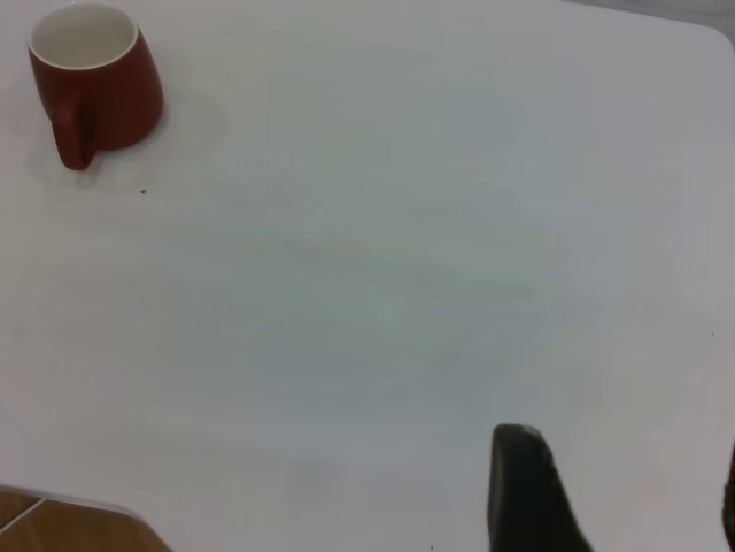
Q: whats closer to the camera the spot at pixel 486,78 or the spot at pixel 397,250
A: the spot at pixel 397,250
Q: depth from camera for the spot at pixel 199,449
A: 451 mm
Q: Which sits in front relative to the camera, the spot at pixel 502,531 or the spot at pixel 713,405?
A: the spot at pixel 502,531
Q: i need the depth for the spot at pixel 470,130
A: 606 mm
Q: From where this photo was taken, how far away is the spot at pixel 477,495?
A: 443 mm
